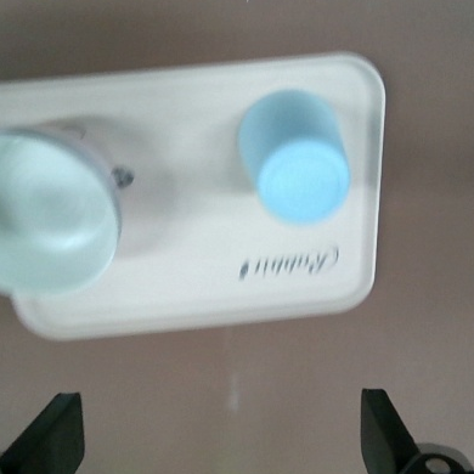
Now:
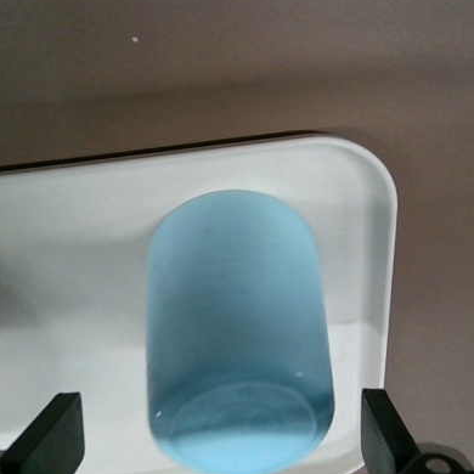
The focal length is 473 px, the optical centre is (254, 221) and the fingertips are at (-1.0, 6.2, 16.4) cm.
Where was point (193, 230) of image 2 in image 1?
[270, 105]
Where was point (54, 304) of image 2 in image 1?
[180, 161]
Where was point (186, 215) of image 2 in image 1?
[264, 102]
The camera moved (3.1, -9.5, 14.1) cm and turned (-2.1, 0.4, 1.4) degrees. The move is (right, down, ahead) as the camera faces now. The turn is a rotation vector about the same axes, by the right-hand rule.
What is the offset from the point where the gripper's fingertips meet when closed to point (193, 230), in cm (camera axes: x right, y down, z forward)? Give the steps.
Same point in image 1: (270, 105)
Lens distortion: small
Corrected for the turn = (270, 105) rotated by (2.1, -0.4, -1.4) degrees = (264, 86)
Parallax in y = 86 - 230 = -144 px
Pixels from centre = 86 - 221 = -135 px
Depth = (focal length * move down - pixels from centre * move ahead) / parallax = (473 * (-9.5) - (-135) * 14.1) / (-144) = (-4493.5 - (-1903.5)) / (-144) = -2590 / (-144) = 18.0 cm
Right of the camera = (x - centre x) * depth / focal length = (193 - 254) * 18.0 / 473 = -2.3 cm
Down from the camera = (y - centre y) * depth / focal length = (230 - 221) * 18.0 / 473 = 0.3 cm
From the fingertips = (right, down, depth) - fingertips = (-2.3, 0.3, 18.0) - (-1.0, 6.2, 16.4) = (-1.3, -5.9, 1.6) cm
Between the fingers? no
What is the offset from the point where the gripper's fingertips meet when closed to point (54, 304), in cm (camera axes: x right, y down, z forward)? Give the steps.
Same point in image 1: (180, 161)
Lens distortion: small
Corrected for the turn = (180, 161) rotated by (2.1, -0.4, -1.4) degrees = (175, 145)
Parallax in y = 145 - 304 = -159 px
Pixels from centre = 145 - 221 = -76 px
Depth = (focal length * move down - pixels from centre * move ahead) / parallax = (473 * (-9.5) - (-76) * 14.1) / (-159) = (-4493.5 - (-1071.6)) / (-159) = -3421.9 / (-159) = 21.5 cm
Right of the camera = (x - centre x) * depth / focal length = (54 - 254) * 21.5 / 473 = -9.1 cm
Down from the camera = (y - centre y) * depth / focal length = (304 - 221) * 21.5 / 473 = 3.8 cm
From the fingertips = (right, down, depth) - fingertips = (-9.1, 3.8, 21.5) - (-1.0, 6.2, 16.4) = (-8.1, -2.4, 5.1) cm
Between the fingers? no
